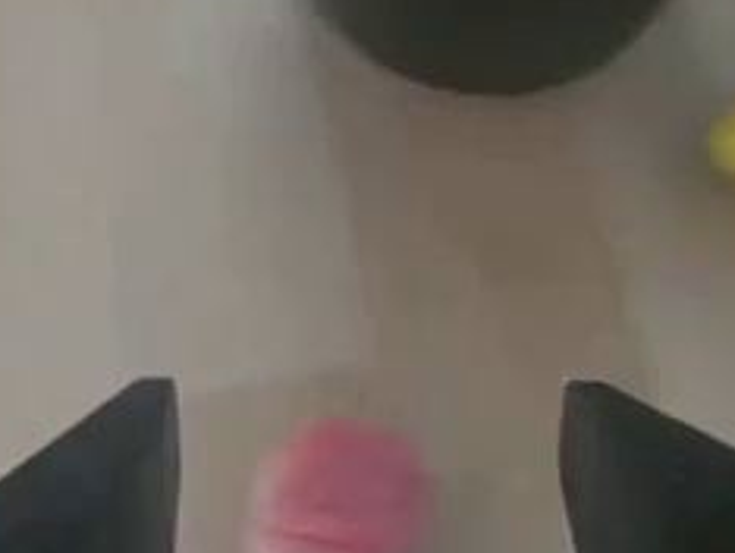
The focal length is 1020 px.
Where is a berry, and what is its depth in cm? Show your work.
Position in the image: (340, 510)
Edges: (254, 488), (423, 537)
Size in the image = √((423 − 254)² + (537 − 488)²) = 176 px
Physical size ≈ 3.0 cm
Distance from the camera = focal length × physical size ÷ size in the image = 1020 × 3.0 ÷ 176 = 17.4 cm
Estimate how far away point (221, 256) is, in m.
0.208
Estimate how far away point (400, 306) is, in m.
0.202
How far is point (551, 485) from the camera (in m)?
0.186
